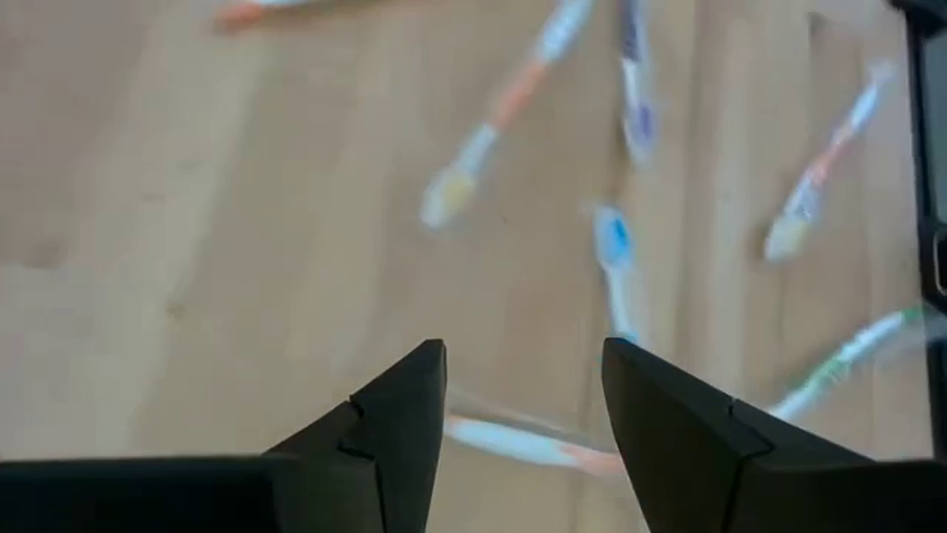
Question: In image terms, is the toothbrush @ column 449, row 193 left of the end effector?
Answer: Yes.

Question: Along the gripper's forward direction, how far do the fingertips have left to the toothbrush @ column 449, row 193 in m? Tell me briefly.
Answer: Roughly 0.138 meters.

